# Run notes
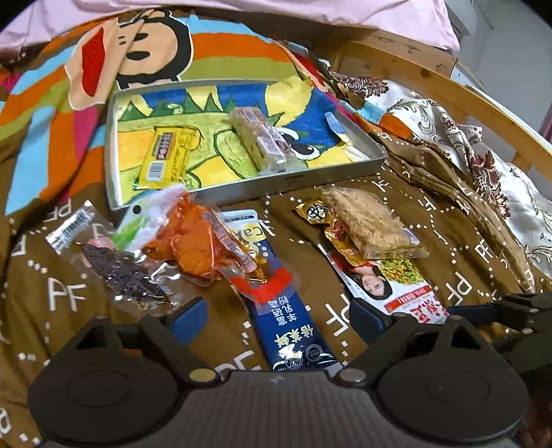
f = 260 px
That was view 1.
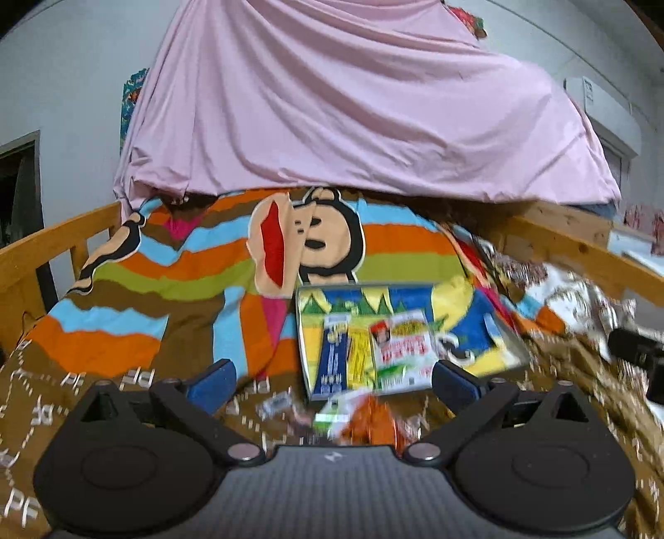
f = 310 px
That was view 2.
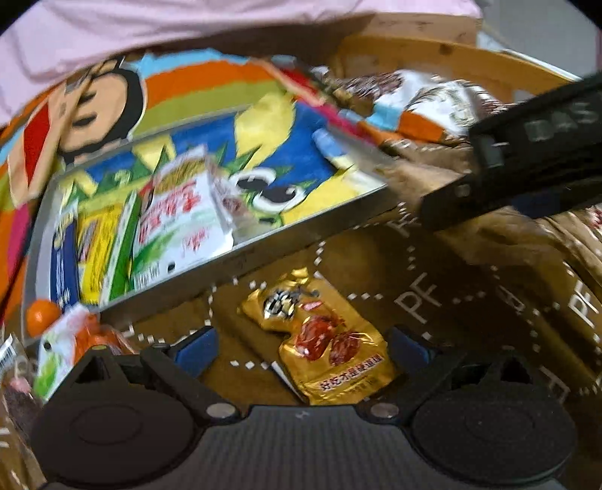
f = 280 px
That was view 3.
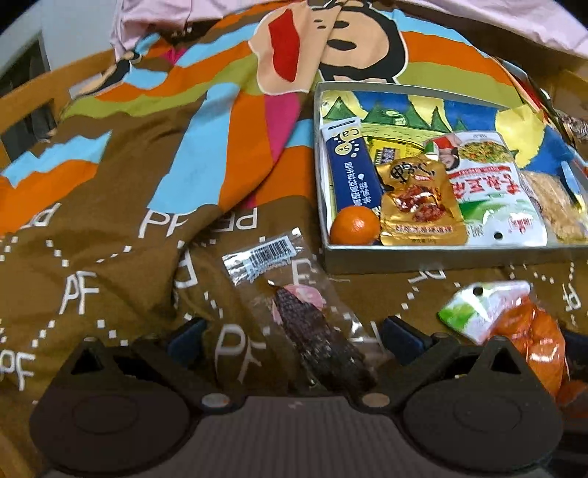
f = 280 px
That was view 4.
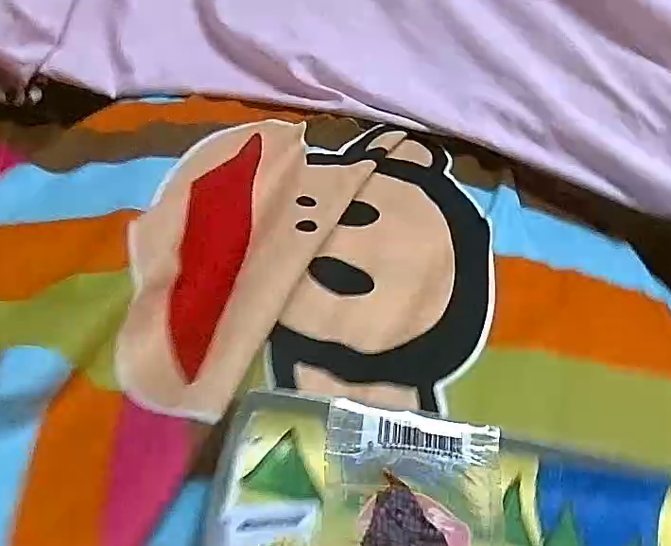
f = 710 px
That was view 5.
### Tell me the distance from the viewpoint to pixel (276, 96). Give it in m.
0.612

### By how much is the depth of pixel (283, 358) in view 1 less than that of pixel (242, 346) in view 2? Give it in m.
0.253

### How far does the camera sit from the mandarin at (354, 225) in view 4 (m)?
0.159

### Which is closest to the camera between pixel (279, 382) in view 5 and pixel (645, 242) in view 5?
pixel (279, 382) in view 5

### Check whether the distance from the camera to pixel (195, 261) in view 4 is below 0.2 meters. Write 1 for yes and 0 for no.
1

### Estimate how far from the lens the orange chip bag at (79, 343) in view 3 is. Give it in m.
0.113

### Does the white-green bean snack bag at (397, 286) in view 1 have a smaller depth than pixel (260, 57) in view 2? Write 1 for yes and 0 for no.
1

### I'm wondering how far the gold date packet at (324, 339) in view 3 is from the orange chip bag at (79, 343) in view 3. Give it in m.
0.139

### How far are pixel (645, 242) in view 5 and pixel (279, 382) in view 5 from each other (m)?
0.447

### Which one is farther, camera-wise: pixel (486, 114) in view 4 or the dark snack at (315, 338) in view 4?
pixel (486, 114) in view 4

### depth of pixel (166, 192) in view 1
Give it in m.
0.190

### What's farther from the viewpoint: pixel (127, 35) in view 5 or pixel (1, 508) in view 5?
pixel (127, 35) in view 5

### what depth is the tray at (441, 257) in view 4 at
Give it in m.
0.158

